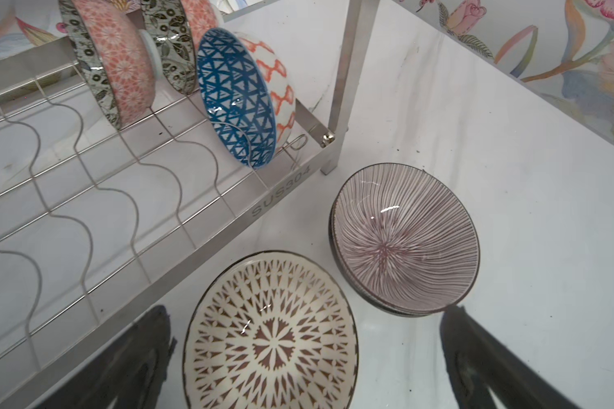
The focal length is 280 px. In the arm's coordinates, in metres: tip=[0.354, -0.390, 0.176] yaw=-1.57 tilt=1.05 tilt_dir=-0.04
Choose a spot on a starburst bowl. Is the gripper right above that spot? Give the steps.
Starburst bowl: pixel (270, 339)
Spot straight below the gripper: (291, 345)
Offset right in the picture ~ -0.016 m
Offset up in the picture ~ 0.004 m
Picture right, in the arm's axes = (cos(yaw), sin(yaw)) = (cos(-1.57), sin(-1.57)) = (0.001, -1.000)
Picture up, in the arm's axes = (-sin(yaw), cos(yaw)) = (1.000, 0.001)
Move = offset right * picture right + offset up * picture up = -0.016 * (0.001, -1.000) + 0.004 * (1.000, 0.001) = (0.004, 0.016) m
Target = tip + move = (0.354, -0.390) + (0.004, 0.016) = (0.358, -0.374) m
Length of the move = sqrt(0.004**2 + 0.016**2) = 0.016 m
Lined up (within 0.02 m)? 0.016 < 0.02, so yes
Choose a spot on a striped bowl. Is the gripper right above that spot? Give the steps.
Striped bowl: pixel (406, 240)
Spot straight below the gripper: (291, 345)
Offset right in the picture ~ 0.105 m
Offset up in the picture ~ 0.075 m
Picture right, in the arm's axes = (cos(yaw), sin(yaw)) = (cos(-1.57), sin(-1.57)) = (0.001, -1.000)
Picture up, in the arm's axes = (-sin(yaw), cos(yaw)) = (1.000, 0.001)
Move = offset right * picture right + offset up * picture up = 0.105 * (0.001, -1.000) + 0.075 * (1.000, 0.001) = (0.075, -0.105) m
Target = tip + move = (0.354, -0.390) + (0.075, -0.105) = (0.429, -0.495) m
Length of the move = sqrt(0.075**2 + (-0.105)**2) = 0.129 m
Lined up (within 0.02 m)? 0.129 >= 0.02, so no
